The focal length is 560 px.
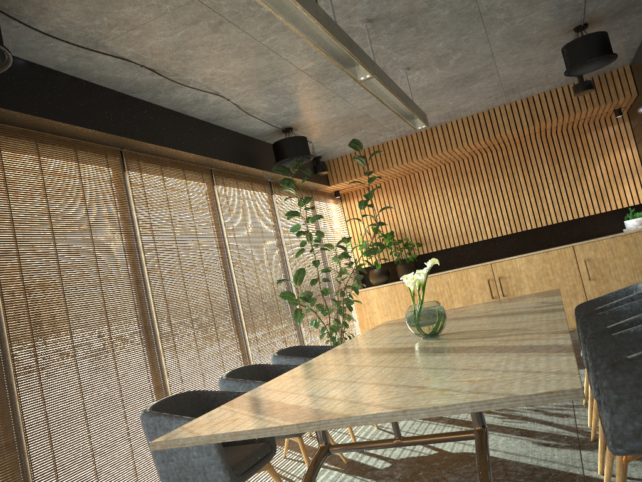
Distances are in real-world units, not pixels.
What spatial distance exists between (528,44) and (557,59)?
3.20ft

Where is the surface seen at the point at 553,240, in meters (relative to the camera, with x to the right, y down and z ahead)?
(3.85, -0.01, 9.21)

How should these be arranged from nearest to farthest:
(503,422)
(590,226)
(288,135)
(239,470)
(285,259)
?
(239,470)
(503,422)
(288,135)
(285,259)
(590,226)

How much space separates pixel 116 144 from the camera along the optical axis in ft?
16.1

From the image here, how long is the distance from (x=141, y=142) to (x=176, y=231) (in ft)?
3.21

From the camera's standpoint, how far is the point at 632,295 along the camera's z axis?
404cm

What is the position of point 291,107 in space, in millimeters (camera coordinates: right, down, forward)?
(-329, -1505, 6283)

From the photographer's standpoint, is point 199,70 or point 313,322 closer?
point 199,70

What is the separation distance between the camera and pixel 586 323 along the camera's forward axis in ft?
12.7

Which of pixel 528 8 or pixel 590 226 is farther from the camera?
pixel 590 226

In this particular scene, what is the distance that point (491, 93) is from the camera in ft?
24.6

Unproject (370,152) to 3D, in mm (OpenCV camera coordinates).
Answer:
(804, -1438, 9079)

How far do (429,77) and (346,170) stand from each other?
306 cm

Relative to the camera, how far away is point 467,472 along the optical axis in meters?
3.78

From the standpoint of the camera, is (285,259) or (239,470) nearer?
(239,470)

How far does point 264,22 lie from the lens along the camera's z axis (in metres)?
4.22

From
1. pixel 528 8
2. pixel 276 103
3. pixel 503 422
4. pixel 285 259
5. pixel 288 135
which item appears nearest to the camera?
pixel 503 422

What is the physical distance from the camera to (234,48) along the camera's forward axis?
178 inches

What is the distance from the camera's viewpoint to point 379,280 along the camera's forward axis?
31.7 feet

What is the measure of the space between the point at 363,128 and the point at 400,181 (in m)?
2.34

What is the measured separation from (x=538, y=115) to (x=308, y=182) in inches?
138

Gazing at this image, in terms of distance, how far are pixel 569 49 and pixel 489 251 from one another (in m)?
4.48

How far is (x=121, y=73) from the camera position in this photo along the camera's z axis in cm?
454
